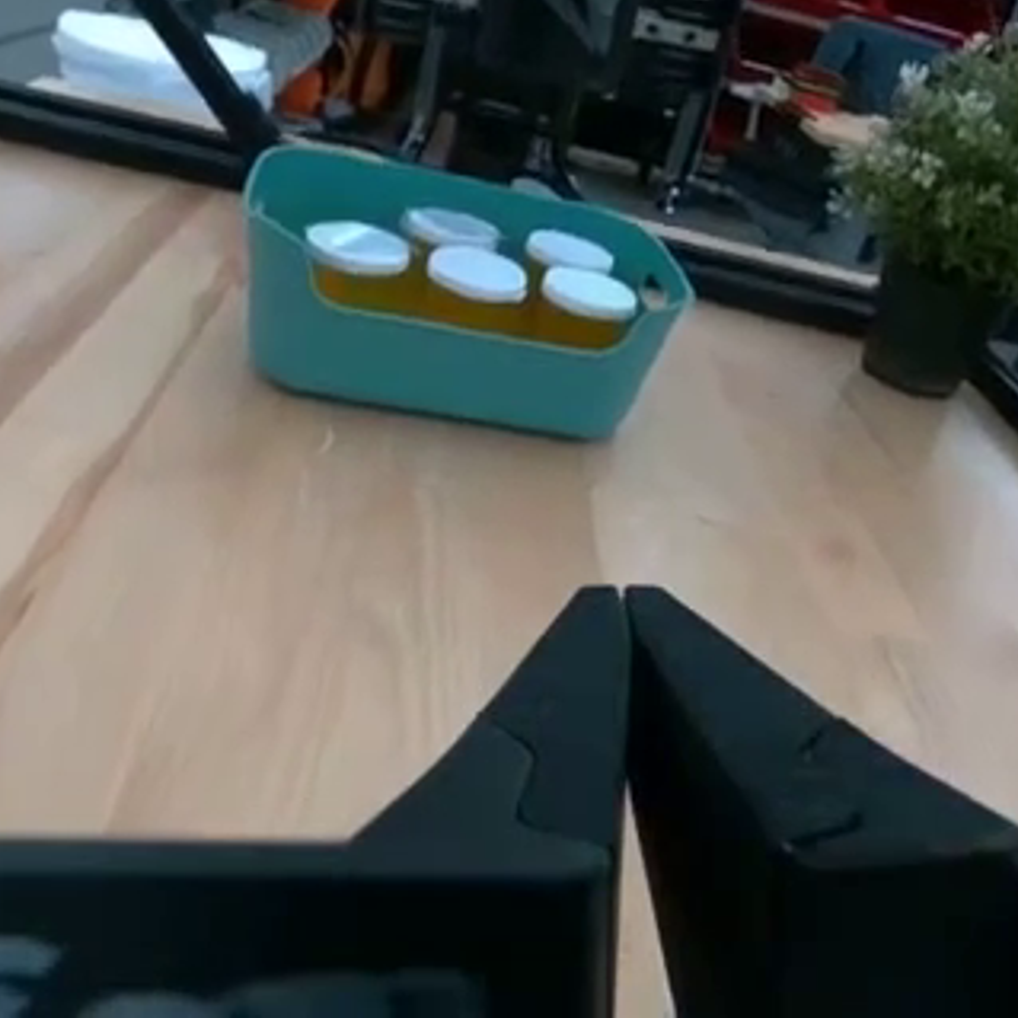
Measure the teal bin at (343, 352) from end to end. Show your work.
Actual size ≈ 18.0 cm
Opposite edges: (250, 259), (664, 335)
Size in pixels = √((664 - 250)² + (335 - 259)²) = 421 px
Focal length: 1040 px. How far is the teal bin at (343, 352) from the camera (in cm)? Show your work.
Depth = focal length · actual size / size in pixels = 1040 · 18.0 / 421 = 44.5 cm
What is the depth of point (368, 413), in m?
0.466
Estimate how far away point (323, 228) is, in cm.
45.8
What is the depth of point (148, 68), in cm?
207.9
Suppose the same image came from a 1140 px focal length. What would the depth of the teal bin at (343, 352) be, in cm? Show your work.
Depth = focal length · actual size / size in pixels = 1140 · 18.0 / 421 = 48.7 cm
